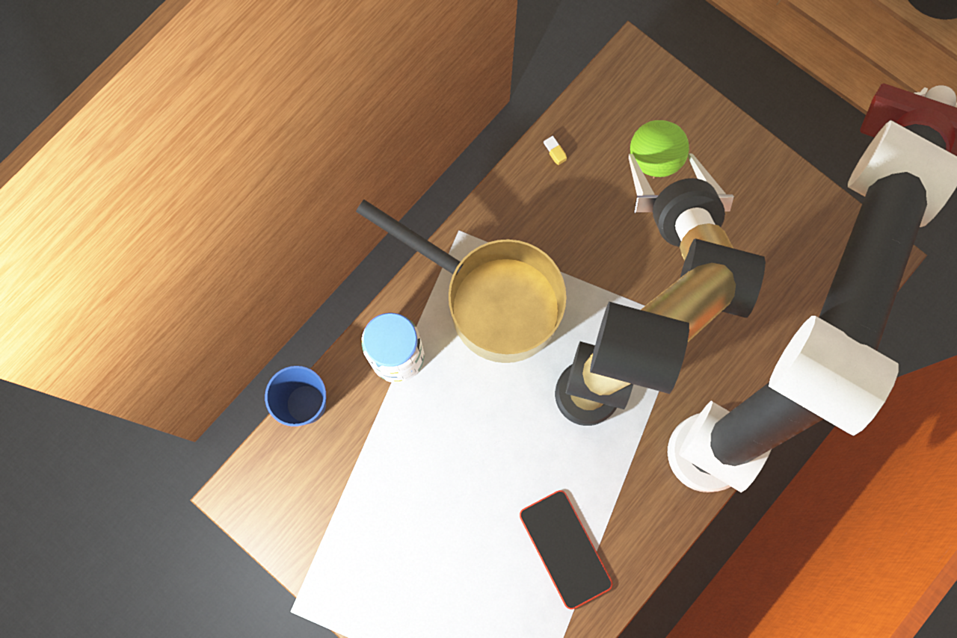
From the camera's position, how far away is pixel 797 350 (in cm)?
107.6

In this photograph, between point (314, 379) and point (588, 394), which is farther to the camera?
point (314, 379)

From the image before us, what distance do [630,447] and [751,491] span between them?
2.589 feet

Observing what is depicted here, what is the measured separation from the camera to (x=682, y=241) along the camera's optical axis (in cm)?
124.0

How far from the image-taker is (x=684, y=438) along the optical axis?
1.54 m

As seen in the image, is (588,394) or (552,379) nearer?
(588,394)

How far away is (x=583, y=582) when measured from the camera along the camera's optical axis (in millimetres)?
1526

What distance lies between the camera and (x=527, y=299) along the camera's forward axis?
1.61 meters

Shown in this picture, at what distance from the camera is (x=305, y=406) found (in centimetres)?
158.1

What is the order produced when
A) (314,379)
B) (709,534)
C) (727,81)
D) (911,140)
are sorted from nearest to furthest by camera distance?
(911,140), (314,379), (709,534), (727,81)

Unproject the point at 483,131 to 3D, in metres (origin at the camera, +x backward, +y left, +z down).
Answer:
(-2.417, -0.011, -0.430)

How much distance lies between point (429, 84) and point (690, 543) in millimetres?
921

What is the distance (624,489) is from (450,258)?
0.43m

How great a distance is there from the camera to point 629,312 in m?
1.01

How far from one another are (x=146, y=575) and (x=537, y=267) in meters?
1.17

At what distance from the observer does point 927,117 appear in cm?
126.9

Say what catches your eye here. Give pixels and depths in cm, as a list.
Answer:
- phone (565, 550): 153.5 cm
- cup (295, 396): 158.4 cm

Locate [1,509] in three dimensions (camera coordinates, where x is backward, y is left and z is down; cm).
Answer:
(-224.3, 101.3, 40.4)
